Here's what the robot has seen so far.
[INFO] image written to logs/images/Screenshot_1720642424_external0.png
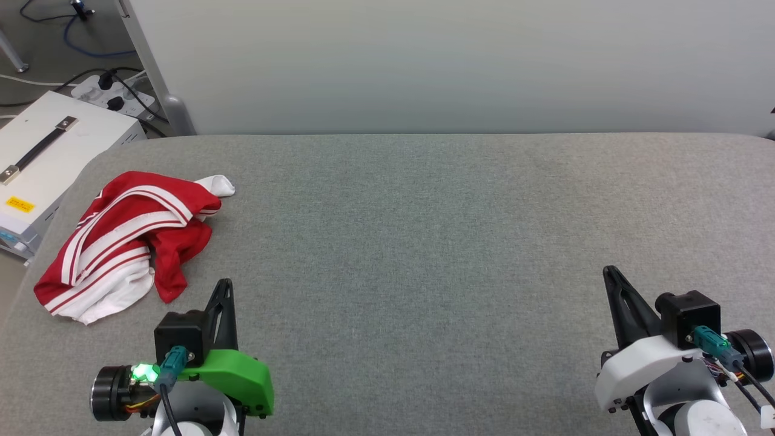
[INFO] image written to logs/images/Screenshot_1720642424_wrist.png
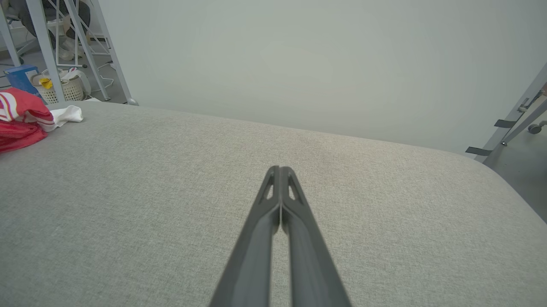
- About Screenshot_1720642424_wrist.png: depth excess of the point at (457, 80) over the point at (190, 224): 22 cm
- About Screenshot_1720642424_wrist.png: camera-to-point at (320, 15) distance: 46 cm
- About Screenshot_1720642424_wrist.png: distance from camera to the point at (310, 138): 40 cm
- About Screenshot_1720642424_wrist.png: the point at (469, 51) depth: 42 cm
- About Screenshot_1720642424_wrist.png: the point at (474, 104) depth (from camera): 48 cm
